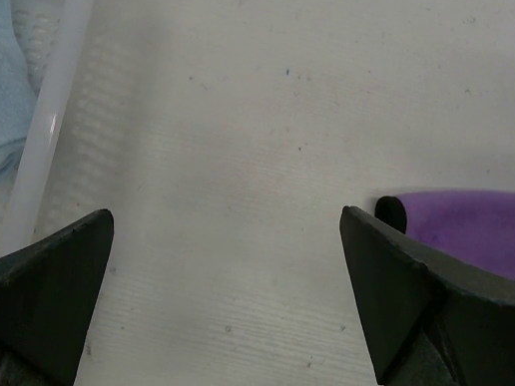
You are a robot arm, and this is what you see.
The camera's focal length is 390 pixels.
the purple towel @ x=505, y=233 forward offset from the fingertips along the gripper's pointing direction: 7.6 centimetres
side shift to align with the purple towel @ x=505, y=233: 21.8 centimetres to the right
